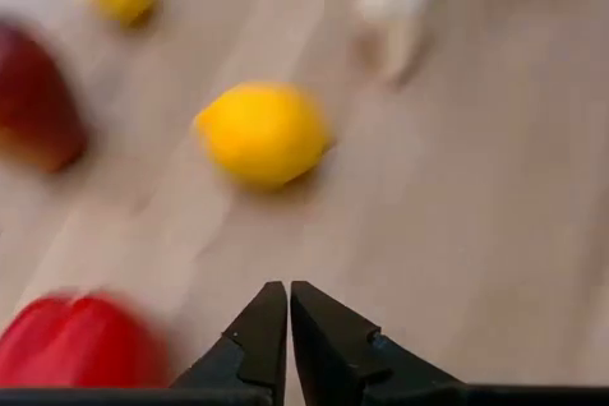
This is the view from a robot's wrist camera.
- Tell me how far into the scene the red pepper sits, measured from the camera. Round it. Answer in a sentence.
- From the viewpoint of this photo, the red pepper is 17 cm away.
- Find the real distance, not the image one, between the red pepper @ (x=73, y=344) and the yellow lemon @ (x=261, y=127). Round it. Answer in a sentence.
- The red pepper @ (x=73, y=344) and the yellow lemon @ (x=261, y=127) sit about 13 cm from each other.
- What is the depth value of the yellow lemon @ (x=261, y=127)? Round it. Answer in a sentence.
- The z-distance from the camera to the yellow lemon @ (x=261, y=127) is 21 cm.
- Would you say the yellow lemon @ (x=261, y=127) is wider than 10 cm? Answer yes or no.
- no
